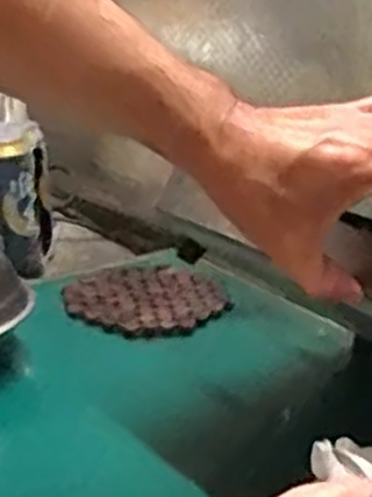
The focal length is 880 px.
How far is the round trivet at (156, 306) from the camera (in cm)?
97.3
